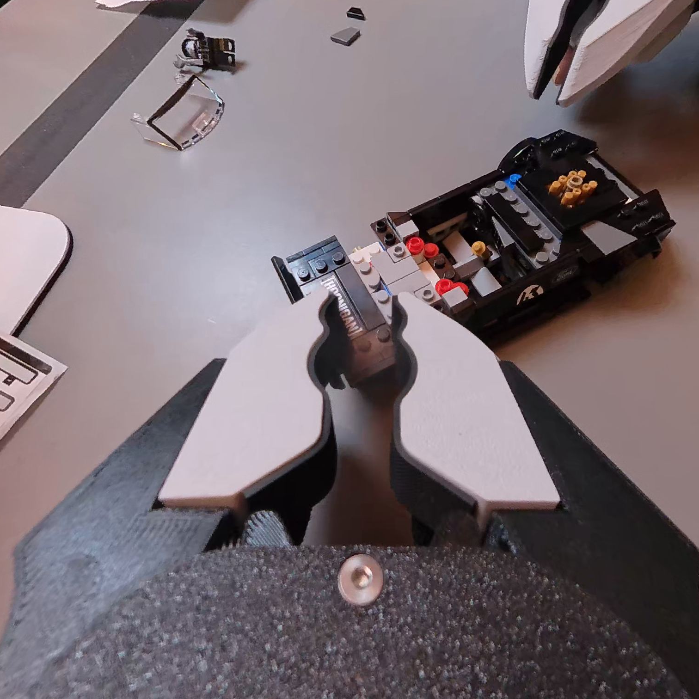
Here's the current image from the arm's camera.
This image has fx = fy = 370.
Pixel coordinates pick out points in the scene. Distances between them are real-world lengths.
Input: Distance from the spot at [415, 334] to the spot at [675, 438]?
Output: approximately 117 mm
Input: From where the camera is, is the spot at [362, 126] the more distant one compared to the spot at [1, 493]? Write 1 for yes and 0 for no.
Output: 1
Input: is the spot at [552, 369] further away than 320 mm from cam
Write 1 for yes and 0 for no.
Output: 0
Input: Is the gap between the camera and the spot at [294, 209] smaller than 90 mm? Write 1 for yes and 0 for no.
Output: 0
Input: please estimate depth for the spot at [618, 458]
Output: approximately 139 mm
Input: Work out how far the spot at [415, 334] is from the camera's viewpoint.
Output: approximately 103 mm
